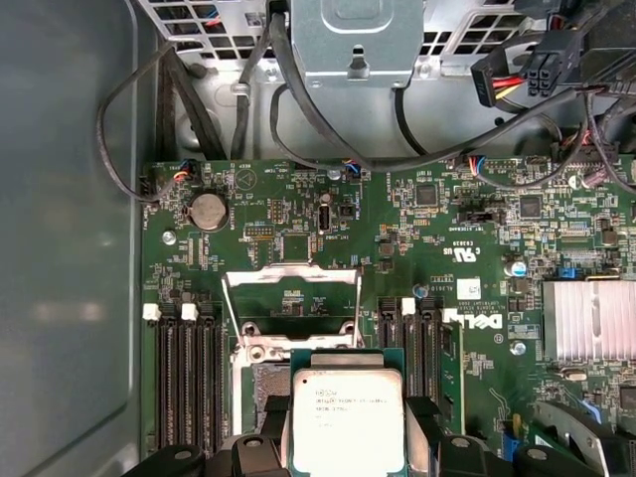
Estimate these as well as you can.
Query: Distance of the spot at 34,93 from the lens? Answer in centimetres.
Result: 14.6
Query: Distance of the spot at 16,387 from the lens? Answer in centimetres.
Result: 13.6
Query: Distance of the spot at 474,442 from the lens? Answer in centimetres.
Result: 10.6
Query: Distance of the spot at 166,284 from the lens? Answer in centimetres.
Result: 22.3
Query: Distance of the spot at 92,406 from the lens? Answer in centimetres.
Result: 18.0
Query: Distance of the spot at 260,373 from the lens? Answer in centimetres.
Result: 21.6
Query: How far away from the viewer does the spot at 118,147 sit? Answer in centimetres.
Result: 20.5
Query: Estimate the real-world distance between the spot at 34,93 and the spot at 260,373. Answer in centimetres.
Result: 16.4
